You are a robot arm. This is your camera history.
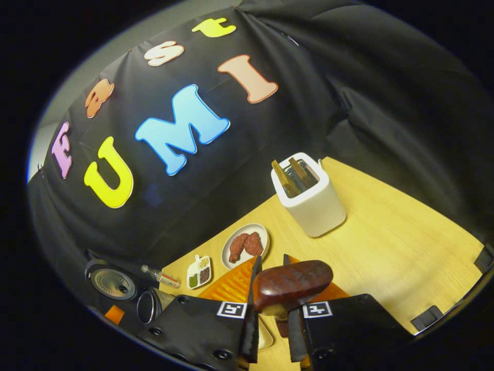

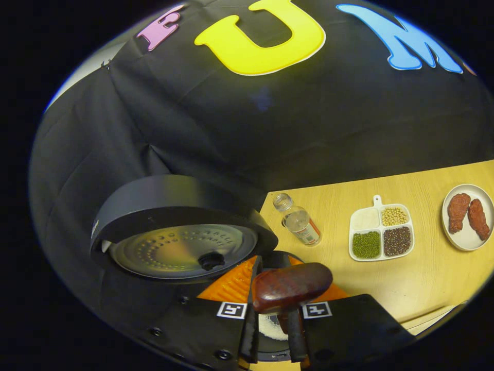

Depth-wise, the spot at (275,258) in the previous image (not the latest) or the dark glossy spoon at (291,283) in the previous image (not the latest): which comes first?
dark glossy spoon at (291,283) in the previous image (not the latest)
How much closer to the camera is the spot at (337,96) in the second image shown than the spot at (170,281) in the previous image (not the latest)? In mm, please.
244
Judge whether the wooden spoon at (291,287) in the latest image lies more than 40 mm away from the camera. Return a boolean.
True
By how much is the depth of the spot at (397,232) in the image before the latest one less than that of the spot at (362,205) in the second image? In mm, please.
144
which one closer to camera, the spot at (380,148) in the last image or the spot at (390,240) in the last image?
spot at (390,240) in the last image
